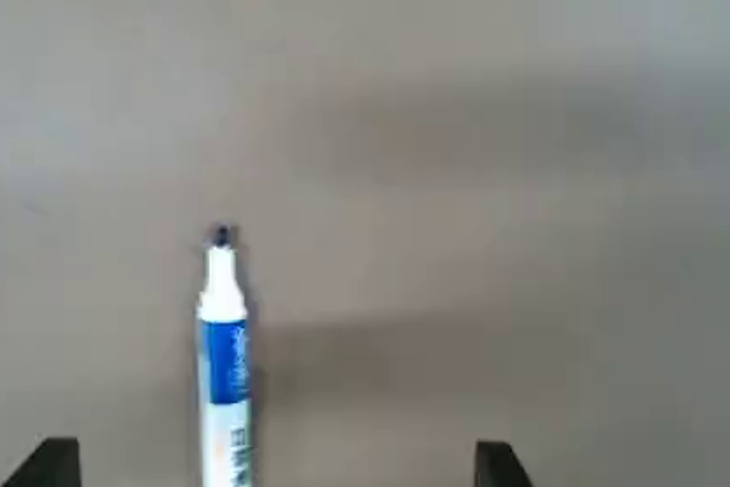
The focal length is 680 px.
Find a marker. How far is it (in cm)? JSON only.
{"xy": [226, 449], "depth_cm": 23.5}
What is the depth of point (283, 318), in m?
0.241
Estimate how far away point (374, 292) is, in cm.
23.9
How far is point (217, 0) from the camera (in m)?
0.225
